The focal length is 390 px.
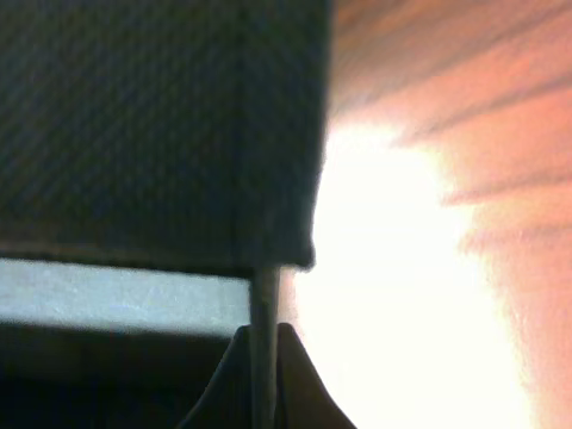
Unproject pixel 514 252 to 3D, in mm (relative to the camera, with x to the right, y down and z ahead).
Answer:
(75, 12, 132)

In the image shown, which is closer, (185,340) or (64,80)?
(64,80)

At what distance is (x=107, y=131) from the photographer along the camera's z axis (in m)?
0.10

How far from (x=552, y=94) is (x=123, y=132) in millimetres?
109

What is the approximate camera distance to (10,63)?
0.09 m

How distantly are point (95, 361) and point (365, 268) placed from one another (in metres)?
0.12

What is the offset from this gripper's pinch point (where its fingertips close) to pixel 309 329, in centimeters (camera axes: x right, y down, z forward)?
(1.7, 1.4, 7.1)

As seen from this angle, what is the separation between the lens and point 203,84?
0.307 ft

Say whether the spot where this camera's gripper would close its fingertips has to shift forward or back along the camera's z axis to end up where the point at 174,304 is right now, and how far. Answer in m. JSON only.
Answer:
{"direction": "forward", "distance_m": 0.048}

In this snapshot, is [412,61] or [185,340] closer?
[412,61]

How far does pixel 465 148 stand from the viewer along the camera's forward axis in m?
0.11

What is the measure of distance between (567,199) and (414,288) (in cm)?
5.5

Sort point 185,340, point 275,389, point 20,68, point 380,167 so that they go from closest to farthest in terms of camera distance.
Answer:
point 275,389 < point 20,68 < point 380,167 < point 185,340

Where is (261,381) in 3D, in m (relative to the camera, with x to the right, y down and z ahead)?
(-0.004, 0.030, 0.068)

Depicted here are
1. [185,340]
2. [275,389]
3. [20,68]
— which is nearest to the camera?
[275,389]

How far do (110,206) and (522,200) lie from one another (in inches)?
4.74

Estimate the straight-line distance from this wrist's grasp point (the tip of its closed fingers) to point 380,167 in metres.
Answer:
0.06

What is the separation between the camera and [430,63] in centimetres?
9.9

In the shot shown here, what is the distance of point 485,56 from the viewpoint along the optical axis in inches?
3.84

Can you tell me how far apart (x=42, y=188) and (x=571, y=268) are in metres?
0.17

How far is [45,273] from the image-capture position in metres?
0.13

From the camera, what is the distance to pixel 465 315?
152mm

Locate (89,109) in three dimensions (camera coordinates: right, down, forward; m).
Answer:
(-0.050, -0.027, 0.094)

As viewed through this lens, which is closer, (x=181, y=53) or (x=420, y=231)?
(x=181, y=53)

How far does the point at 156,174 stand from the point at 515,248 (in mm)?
115

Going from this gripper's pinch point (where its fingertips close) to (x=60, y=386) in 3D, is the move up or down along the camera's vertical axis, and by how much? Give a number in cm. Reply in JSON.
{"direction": "down", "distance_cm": 3.9}

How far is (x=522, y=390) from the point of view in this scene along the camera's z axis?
0.18 m
